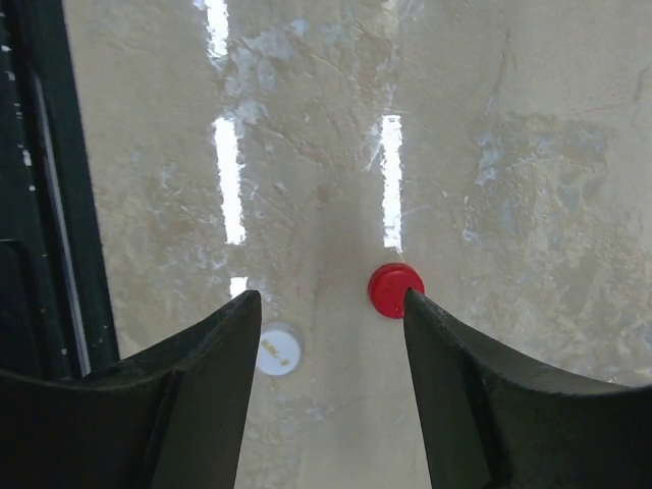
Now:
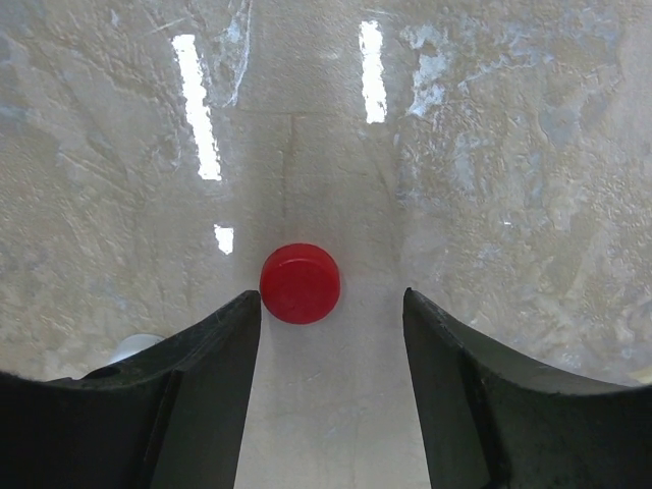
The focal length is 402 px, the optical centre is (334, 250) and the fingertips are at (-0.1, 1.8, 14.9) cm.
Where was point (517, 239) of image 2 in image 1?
[543, 271]
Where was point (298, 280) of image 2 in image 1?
[396, 286]
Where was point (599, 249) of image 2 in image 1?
[601, 282]
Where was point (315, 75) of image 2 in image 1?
[419, 157]
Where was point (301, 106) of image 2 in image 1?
[409, 175]
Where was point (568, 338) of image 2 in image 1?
[583, 350]
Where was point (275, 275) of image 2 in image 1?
[382, 281]
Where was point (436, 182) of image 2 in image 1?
[490, 228]
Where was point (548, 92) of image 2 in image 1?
[562, 176]
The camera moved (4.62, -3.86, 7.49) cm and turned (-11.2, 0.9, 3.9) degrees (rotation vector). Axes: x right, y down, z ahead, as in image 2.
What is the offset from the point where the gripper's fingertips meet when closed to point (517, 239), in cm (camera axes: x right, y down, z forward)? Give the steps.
Match in image 1: (543, 271)
Lens distortion: small
Without the rotation = (543, 271) rotated by (11.2, -0.9, -3.9) degrees = (536, 178)
Disparity in y = 178 - 239 = -61 px
Pixels from centre = 178 - 250 = -72 px
Depth = (focal length * move down - pixels from centre * move ahead) / disparity = (402 * (-3.86) - (-72) * 7.49) / (-61) = (-1551.72 - (-539.28)) / (-61) = -1012.44 / (-61) = 16.6 cm
Right of the camera = (x - centre x) * depth / focal length = (517 - 334) * 16.6 / 402 = 7.6 cm
Down from the camera = (y - centre y) * depth / focal length = (239 - 250) * 16.6 / 402 = -0.5 cm
Offset = (right, down, depth) - fingertips = (7.6, -0.5, 16.6) - (-0.1, 1.8, 14.9) = (7.7, -2.3, 1.7) cm
Between the fingers? no
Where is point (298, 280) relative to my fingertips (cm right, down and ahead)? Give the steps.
Match in image 1: (396, 286)
Lens distortion: small
Without the rotation = (396, 286) rotated by (11.2, -0.9, -3.9) degrees = (389, 203)
Disparity in x = 389 - 298 = 91 px
Pixels from centre = 389 - 334 = 55 px
Depth = (focal length * move right - pixels from centre * move ahead) / disparity = (402 * 4.62 - 55 * 7.49) / 91 = (1857.24 - 411.95) / 91 = 1445.29 / 91 = 15.9 cm
Right of the camera = (x - centre x) * depth / focal length = (298 - 334) * 15.9 / 402 = -1.4 cm
Down from the camera = (y - centre y) * depth / focal length = (280 - 250) * 15.9 / 402 = 1.2 cm
Offset = (right, down, depth) - fingertips = (-1.4, 1.2, 15.9) - (-0.1, 1.8, 14.9) = (-1.3, -0.6, 1.0) cm
Between the fingers? maybe
